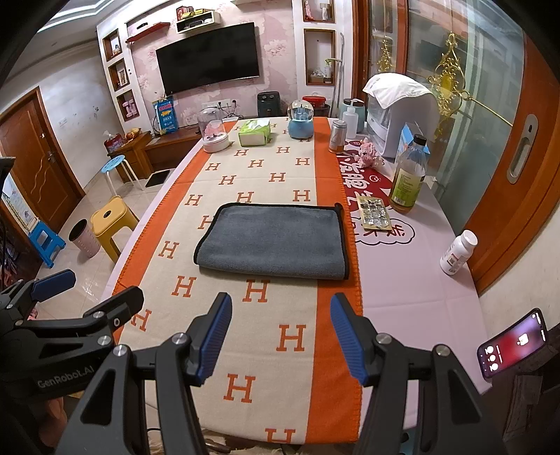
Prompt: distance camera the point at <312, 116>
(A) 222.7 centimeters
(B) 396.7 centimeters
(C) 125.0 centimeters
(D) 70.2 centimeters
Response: (D)

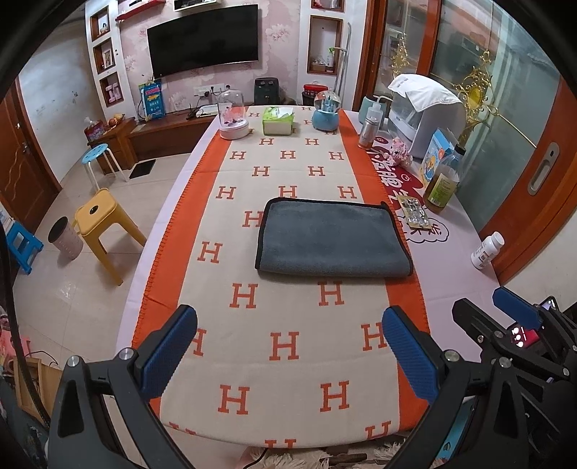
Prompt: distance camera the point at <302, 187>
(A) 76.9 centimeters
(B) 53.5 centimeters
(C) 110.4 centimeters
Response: (B)

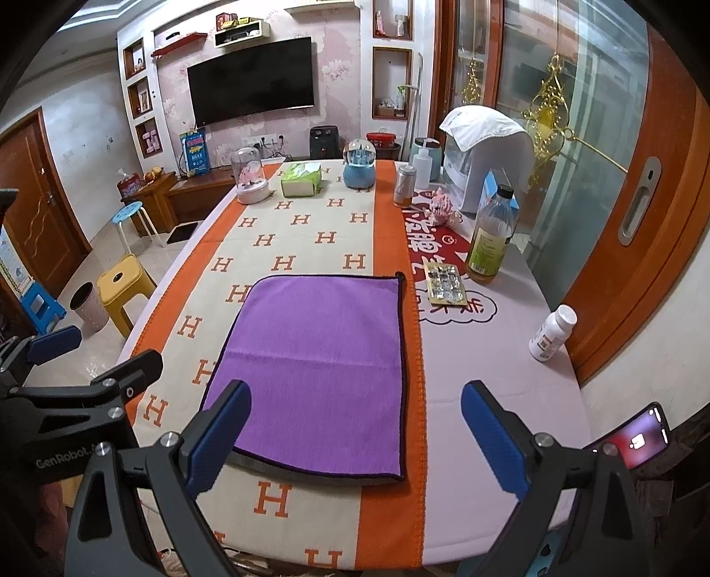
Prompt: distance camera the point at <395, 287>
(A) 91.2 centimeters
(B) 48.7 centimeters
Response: (B)

